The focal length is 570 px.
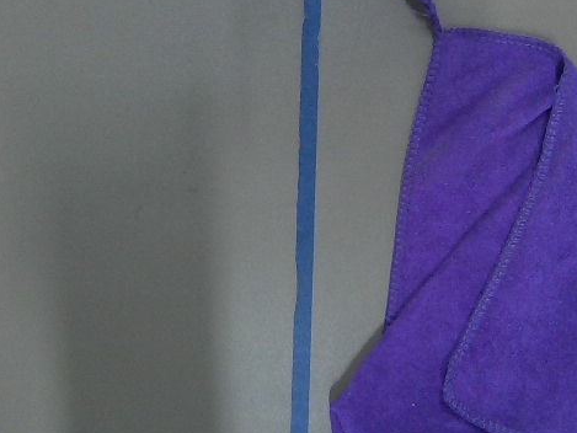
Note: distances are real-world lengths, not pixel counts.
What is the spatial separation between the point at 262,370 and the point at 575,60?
9.59 inches

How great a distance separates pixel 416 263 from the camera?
31.5 cm

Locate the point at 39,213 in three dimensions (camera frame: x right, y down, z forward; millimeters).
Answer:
(-135, -2, 316)

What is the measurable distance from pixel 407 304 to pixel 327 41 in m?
0.150

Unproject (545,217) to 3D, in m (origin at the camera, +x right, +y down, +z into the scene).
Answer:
(0.140, 0.000, 0.305)

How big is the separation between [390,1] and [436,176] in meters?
0.097

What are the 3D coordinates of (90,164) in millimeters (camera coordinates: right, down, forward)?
(-107, -28, 313)

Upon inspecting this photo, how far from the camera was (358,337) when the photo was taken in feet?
1.059

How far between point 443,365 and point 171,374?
0.500ft

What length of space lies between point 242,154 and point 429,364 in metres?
0.156

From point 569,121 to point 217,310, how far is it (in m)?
0.217

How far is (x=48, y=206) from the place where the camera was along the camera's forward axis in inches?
12.43

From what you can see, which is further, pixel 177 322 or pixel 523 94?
pixel 177 322

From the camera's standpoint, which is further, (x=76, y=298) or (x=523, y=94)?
(x=76, y=298)

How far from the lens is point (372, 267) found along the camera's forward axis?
318mm

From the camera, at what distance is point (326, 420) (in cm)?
32.8

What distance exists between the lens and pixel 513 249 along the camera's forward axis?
1.004ft

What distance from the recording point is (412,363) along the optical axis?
1.035 feet

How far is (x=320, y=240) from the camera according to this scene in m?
0.315

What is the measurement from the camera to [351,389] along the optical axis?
315mm
